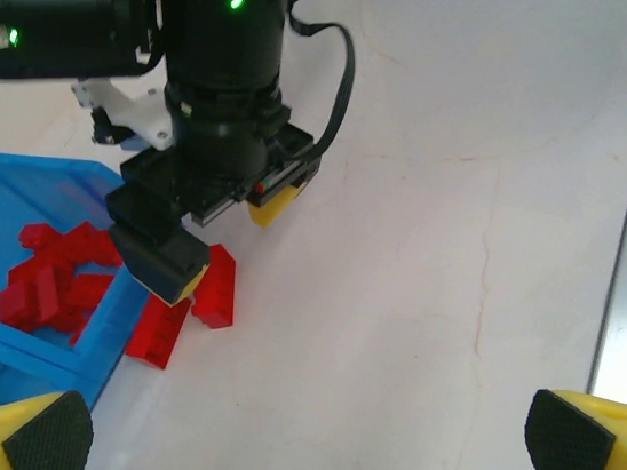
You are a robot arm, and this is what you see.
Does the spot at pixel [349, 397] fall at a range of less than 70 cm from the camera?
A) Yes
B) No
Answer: A
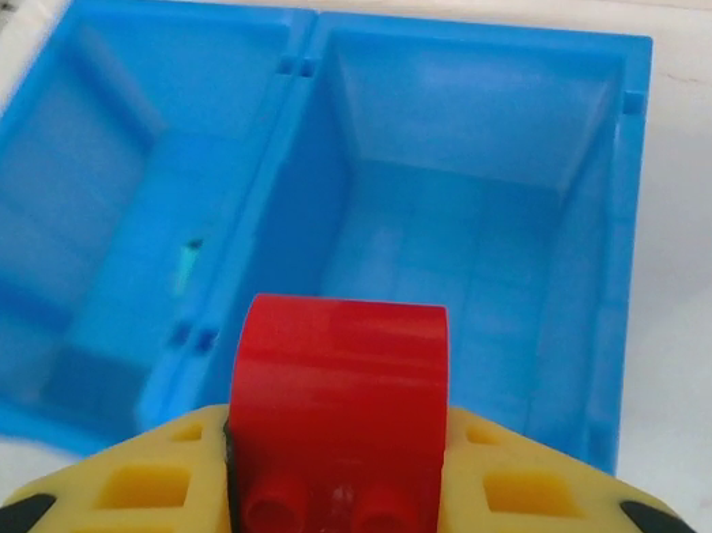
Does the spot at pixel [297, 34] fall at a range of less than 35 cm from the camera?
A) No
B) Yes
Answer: B
